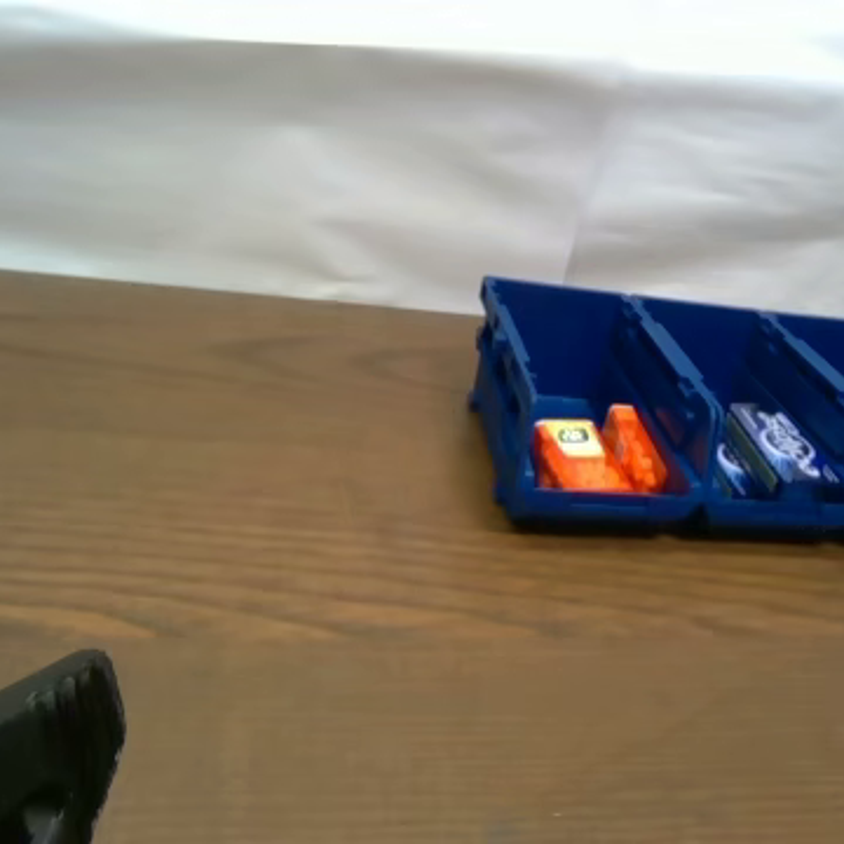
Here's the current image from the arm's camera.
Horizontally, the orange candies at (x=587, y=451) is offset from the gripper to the right.
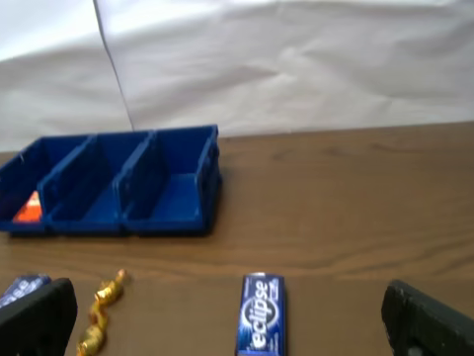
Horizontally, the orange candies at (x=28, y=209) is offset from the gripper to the left.
